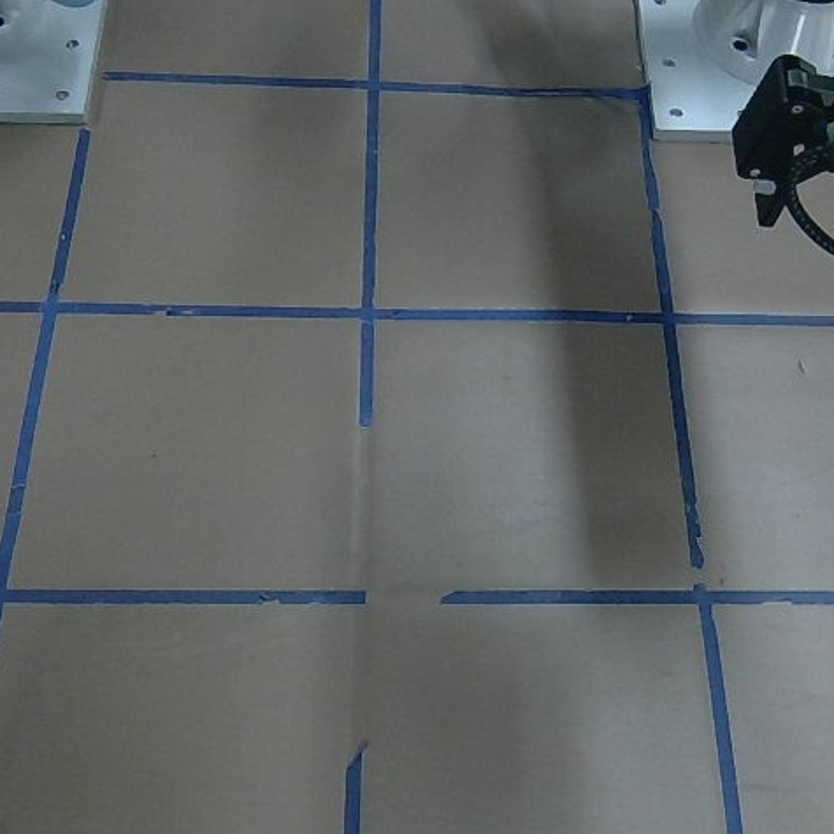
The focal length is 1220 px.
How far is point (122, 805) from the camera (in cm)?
77.6
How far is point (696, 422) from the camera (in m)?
0.936
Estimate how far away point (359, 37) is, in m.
1.116
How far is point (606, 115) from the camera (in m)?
1.088
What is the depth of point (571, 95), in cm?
109.2
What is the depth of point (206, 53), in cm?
110.2
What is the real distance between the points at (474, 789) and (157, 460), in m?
0.331
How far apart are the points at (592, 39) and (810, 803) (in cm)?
69.9
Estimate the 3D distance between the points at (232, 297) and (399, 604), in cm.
29.0
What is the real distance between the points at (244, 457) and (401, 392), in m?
0.128
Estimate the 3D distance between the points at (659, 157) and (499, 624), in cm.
45.4
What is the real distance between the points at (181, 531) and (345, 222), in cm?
29.8
